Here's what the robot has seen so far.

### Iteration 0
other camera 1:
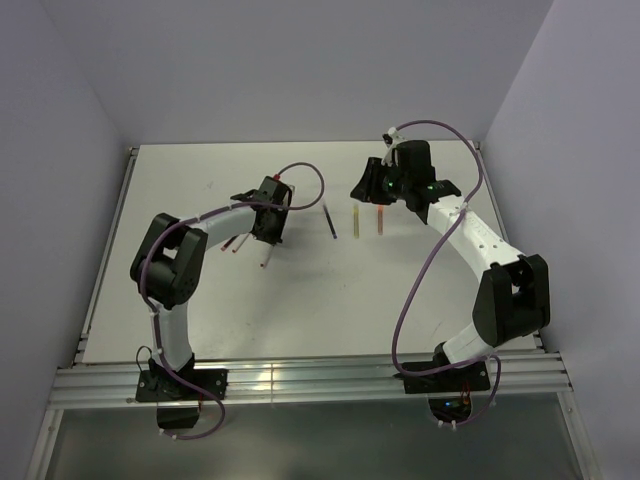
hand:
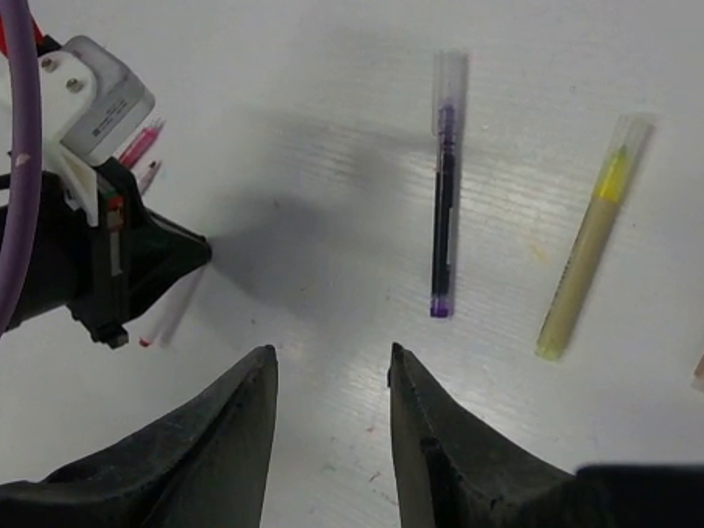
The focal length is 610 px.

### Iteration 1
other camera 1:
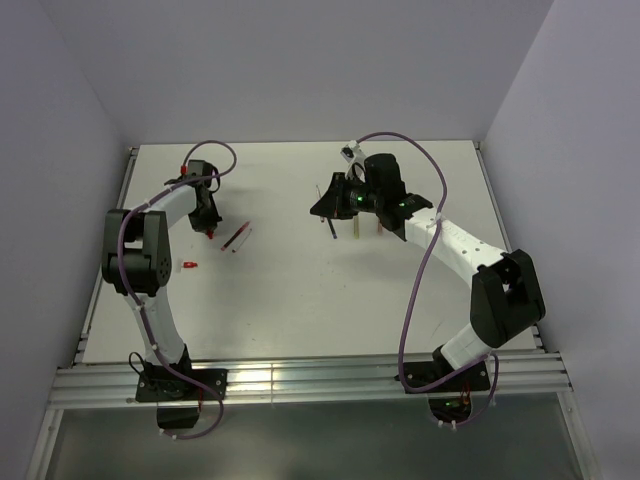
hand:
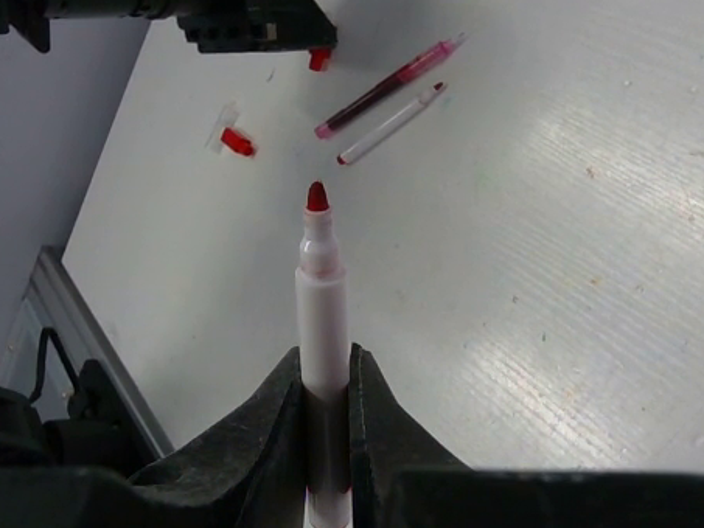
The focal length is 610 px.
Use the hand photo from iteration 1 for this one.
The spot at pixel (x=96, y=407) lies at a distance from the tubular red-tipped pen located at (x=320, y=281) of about fifty-six centimetres.
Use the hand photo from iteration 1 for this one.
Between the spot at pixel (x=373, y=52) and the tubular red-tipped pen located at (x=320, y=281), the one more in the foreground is the tubular red-tipped pen located at (x=320, y=281).
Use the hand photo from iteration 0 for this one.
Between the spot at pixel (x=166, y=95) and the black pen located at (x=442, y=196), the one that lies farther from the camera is the spot at pixel (x=166, y=95).
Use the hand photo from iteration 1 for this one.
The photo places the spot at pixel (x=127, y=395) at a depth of fifty-seven centimetres.
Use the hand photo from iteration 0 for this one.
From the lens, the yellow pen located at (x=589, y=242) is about twenty-nine centimetres away.
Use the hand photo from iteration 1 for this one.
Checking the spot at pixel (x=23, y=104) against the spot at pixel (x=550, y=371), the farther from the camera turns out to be the spot at pixel (x=23, y=104).
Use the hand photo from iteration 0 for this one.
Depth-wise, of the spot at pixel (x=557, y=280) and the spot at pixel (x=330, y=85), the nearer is the spot at pixel (x=557, y=280).
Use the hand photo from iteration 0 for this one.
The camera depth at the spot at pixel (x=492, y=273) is thirty-two centimetres.
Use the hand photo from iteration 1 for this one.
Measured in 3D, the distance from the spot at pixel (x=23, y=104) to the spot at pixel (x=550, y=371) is sixty centimetres.
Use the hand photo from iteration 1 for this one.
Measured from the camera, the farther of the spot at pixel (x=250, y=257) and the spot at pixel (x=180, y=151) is the spot at pixel (x=180, y=151).
